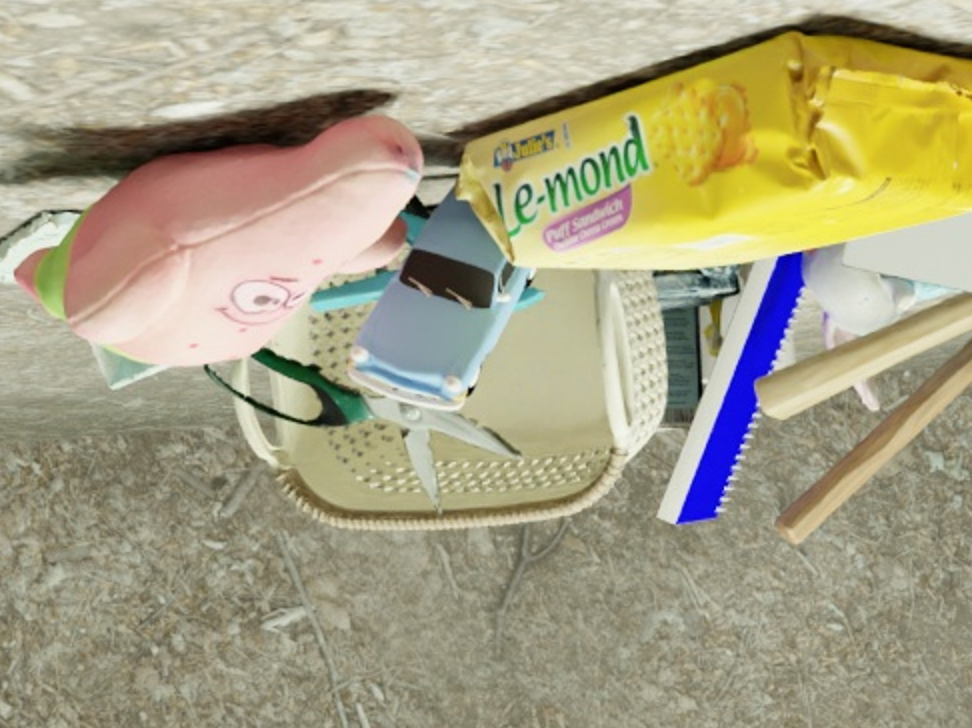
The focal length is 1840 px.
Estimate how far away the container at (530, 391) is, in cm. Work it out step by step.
Edge pixels: (240, 429), (670, 388)
True size ≈ 25.8 cm
Apparent size = √((670 - 240)² + (429 - 388)²) = 432 px
Distance = focal length × true size / apparent size = 1840 × 25.8 / 432 = 109.9 cm
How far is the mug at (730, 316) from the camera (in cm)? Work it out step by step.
Edge pixels: (776, 259), (707, 388)
True size ≈ 11.4 cm
Apparent size = √((776 - 707)² + (388 - 259)²) = 146 px
Distance = focal length × true size / apparent size = 1840 × 11.4 / 146 = 143.7 cm
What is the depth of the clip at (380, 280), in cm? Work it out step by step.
Edge pixels: (311, 299), (545, 295)
True size ≈ 12.1 cm
Apparent size = √((545 - 311)² + (299 - 295)²) = 234 px
Distance = focal length × true size / apparent size = 1840 × 12.1 / 234 = 95.1 cm
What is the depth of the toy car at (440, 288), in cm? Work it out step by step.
Edge pixels: (470, 203), (367, 389)
True size ≈ 10.0 cm
Apparent size = √((470 - 367)² + (389 - 203)²) = 213 px
Distance = focal length × true size / apparent size = 1840 × 10.0 / 213 = 86.4 cm
